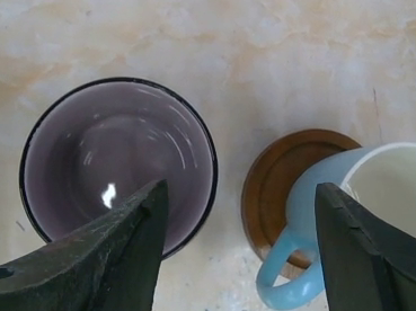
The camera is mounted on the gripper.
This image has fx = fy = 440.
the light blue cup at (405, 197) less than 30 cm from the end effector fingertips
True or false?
true

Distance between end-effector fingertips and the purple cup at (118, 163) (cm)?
15.5

